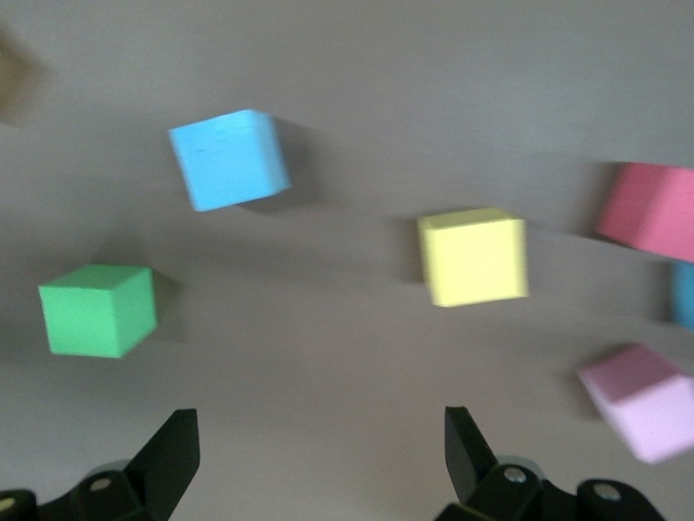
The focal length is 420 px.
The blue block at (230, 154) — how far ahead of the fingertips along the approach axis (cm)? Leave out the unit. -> 15.0
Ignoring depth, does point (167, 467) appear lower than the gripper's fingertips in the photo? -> yes
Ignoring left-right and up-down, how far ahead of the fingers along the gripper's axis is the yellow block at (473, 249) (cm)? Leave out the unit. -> 14.6
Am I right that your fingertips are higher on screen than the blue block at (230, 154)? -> no
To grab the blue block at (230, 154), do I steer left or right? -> left
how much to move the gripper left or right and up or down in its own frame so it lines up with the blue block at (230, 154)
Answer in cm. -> 7.3 to the left, 12.0 up
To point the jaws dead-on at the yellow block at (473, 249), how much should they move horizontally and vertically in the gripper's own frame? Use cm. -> 10.2 to the right, 5.3 up
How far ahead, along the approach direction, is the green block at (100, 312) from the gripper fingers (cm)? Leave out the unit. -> 16.7
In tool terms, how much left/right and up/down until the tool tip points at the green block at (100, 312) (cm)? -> 18.4 to the left, 0.1 up
